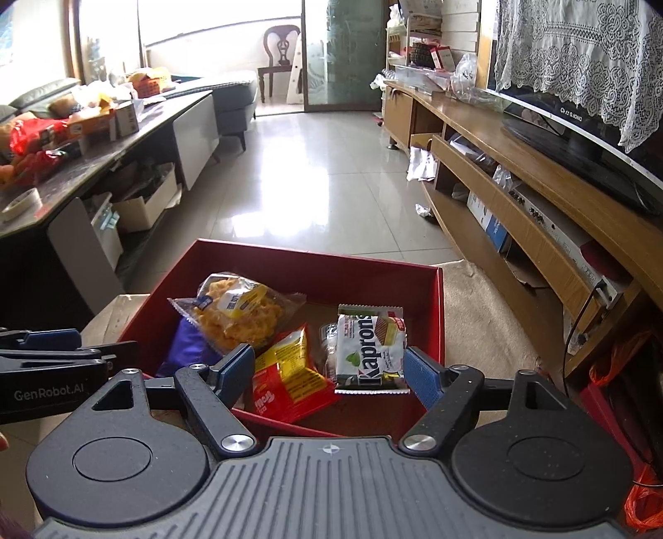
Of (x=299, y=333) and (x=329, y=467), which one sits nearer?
(x=329, y=467)

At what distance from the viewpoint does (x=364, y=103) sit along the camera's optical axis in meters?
2.353

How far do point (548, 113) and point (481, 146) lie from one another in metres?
0.273

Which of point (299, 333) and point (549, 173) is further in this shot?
point (549, 173)

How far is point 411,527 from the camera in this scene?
3.5 centimetres

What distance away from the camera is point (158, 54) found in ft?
7.907

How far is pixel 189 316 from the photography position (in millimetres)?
267

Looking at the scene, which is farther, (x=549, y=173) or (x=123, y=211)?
(x=123, y=211)

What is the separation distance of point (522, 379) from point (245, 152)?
174.3 cm

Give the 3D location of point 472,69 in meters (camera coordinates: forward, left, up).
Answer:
(0.788, -0.478, 0.713)

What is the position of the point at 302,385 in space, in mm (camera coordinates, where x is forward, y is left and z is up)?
(237, 23, -84)

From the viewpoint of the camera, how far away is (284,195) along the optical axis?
1152mm

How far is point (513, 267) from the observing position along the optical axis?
62.4 cm

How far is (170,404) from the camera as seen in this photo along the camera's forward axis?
0.266 ft

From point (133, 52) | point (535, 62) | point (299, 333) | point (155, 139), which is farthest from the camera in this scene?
point (133, 52)

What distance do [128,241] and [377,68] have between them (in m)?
2.482

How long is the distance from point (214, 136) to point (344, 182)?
684mm

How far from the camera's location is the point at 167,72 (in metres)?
1.408

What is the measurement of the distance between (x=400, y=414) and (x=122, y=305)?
372mm

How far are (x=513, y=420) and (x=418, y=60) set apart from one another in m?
1.635

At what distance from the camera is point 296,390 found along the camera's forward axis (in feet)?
0.777

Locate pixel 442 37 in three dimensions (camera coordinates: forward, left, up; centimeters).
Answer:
(117.4, -58.1, 126.9)

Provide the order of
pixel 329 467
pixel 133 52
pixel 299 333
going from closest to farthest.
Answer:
pixel 329 467 → pixel 299 333 → pixel 133 52
